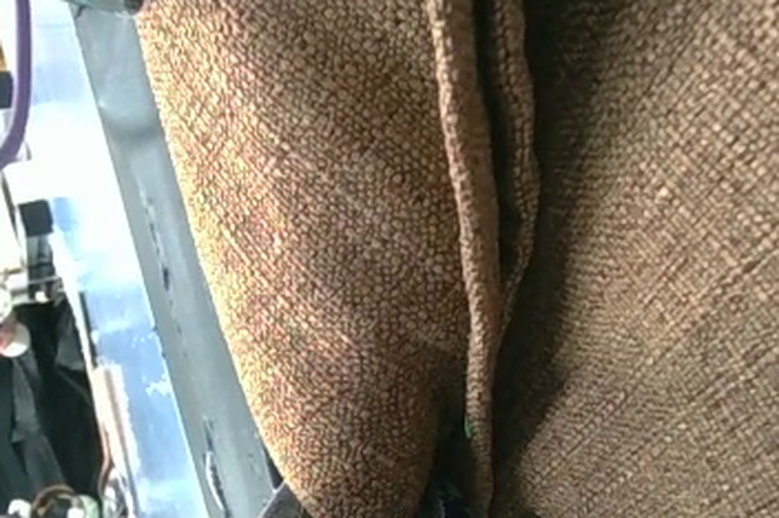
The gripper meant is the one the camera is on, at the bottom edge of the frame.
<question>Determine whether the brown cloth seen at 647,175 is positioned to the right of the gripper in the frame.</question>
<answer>Yep.</answer>
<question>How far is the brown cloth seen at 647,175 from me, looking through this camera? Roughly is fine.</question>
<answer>About 85mm.</answer>
